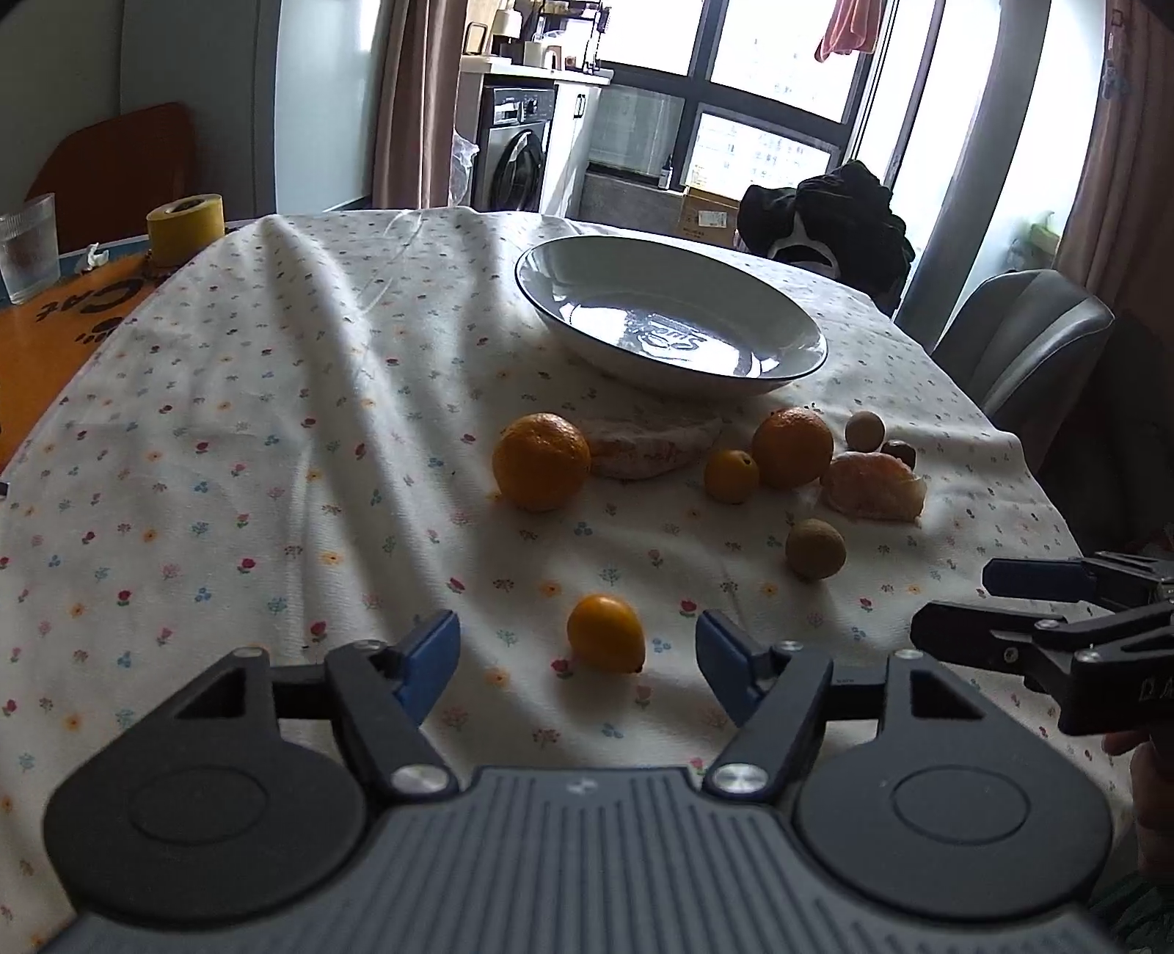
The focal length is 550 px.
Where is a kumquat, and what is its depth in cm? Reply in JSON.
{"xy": [605, 633], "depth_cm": 16.7}
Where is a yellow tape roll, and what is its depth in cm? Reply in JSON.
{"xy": [186, 228], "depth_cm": 35.0}
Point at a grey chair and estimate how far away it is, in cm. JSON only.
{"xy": [1027, 331], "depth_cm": 83.6}
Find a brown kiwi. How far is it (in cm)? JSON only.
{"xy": [814, 549], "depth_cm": 21.1}
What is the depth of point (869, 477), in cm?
25.5
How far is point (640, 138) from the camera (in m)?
2.409
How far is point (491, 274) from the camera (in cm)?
37.2
